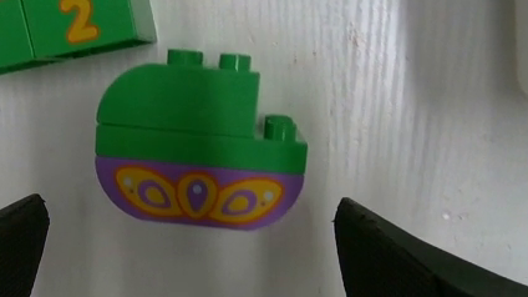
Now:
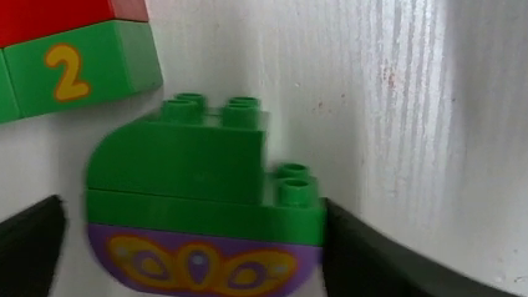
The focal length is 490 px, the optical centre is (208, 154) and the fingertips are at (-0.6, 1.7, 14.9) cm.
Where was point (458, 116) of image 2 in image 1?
[411, 73]
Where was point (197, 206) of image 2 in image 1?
[198, 139]
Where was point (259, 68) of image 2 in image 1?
[242, 28]
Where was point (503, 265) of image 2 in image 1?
[449, 203]
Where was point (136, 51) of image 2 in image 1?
[139, 5]
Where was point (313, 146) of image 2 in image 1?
[289, 98]
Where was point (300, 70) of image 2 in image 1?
[278, 31]
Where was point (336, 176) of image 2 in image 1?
[309, 125]
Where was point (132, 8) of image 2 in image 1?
out of view
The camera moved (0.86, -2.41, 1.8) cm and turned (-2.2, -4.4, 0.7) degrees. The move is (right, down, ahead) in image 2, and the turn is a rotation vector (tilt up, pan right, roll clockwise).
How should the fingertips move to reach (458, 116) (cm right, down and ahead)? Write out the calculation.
Same point in image 1: (411, 73)
Lens distortion: small
Corrected for the turn = (411, 73) rotated by (2.2, 4.4, -0.7) degrees = (457, 47)
Disparity in y = 47 - 116 = -69 px
Pixels from centre = 47 - 154 = -107 px
Depth = (focal length * move down - pixels from centre * move ahead) / disparity = (490 * (-2.41) - (-107) * 1.8) / (-69) = (-1180.9 - (-192.6)) / (-69) = -988.3 / (-69) = 14.3 cm
Right of the camera = (x - centre x) * depth / focal length = (458 - 208) * 14.3 / 490 = 7.3 cm
Down from the camera = (y - centre y) * depth / focal length = (116 - 154) * 14.3 / 490 = -1.1 cm
Offset = (right, down, depth) - fingertips = (7.3, -1.1, 14.3) - (-0.6, 1.7, 14.9) = (7.9, -2.8, -0.6) cm
Between the fingers? no
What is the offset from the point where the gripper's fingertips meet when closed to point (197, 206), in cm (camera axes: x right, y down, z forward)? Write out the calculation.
Same point in image 1: (198, 139)
Lens distortion: small
Corrected for the turn = (198, 139) rotated by (2.2, 4.4, -0.7) degrees = (235, 120)
Disparity in y = 120 - 206 = -86 px
Pixels from centre = 120 - 154 = -34 px
Depth = (focal length * move down - pixels from centre * move ahead) / disparity = (490 * (-2.41) - (-34) * 1.8) / (-86) = (-1180.9 - (-61.2)) / (-86) = -1119.7 / (-86) = 13.0 cm
Right of the camera = (x - centre x) * depth / focal length = (197 - 208) * 13.0 / 490 = -0.3 cm
Down from the camera = (y - centre y) * depth / focal length = (206 - 154) * 13.0 / 490 = 1.4 cm
Offset = (right, down, depth) - fingertips = (-0.3, 1.4, 13.0) - (-0.6, 1.7, 14.9) = (0.3, -0.3, -1.9) cm
Between the fingers? maybe
